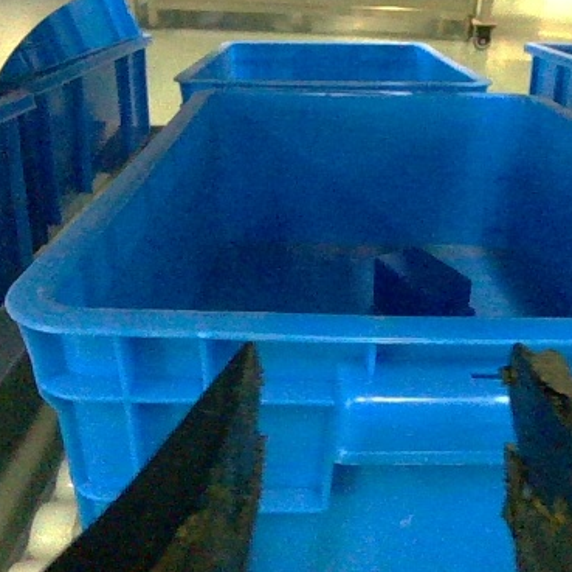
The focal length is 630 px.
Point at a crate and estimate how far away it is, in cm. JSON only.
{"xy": [244, 65], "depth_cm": 101.0}
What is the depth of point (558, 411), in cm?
8.1
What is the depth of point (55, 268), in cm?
22.4
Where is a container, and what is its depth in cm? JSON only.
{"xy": [112, 295], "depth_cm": 27.3}
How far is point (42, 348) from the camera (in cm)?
19.6
